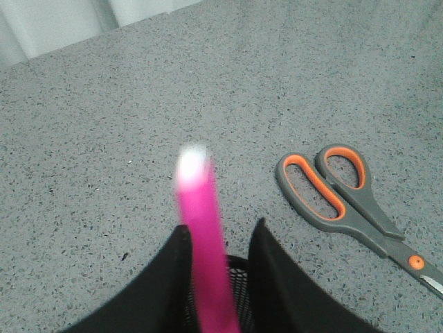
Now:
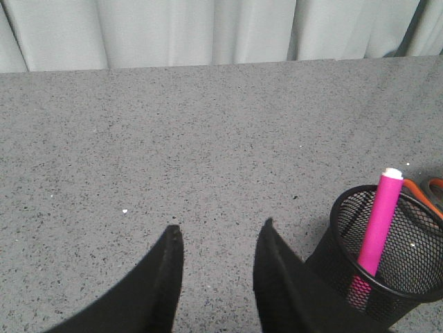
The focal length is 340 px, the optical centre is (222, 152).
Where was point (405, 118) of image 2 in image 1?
[263, 69]
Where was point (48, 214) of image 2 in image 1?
out of view
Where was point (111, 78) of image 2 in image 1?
out of view
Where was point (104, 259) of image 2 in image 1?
out of view
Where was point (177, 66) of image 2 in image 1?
out of view
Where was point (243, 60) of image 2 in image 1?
[33, 53]
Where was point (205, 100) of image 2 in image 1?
out of view
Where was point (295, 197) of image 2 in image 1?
[126, 254]
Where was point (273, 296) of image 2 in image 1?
on the gripper
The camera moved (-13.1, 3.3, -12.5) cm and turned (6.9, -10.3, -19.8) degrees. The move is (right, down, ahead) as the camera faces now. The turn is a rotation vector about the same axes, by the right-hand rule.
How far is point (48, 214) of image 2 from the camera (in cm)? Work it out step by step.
Same point in image 1: out of view, so can't triangulate
Estimated depth ~ 32.2 cm
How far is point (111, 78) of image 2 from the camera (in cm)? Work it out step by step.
Same point in image 1: out of view, so can't triangulate
Estimated depth ~ 48.0 cm
